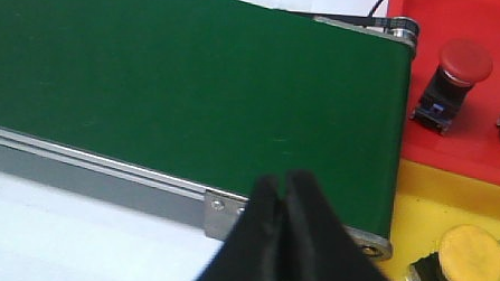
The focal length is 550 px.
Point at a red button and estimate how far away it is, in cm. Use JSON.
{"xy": [467, 62], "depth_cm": 38.8}
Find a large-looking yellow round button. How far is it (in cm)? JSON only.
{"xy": [472, 258], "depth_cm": 30.5}
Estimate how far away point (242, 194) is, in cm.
32.2
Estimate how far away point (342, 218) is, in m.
0.32
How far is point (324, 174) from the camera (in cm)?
33.5
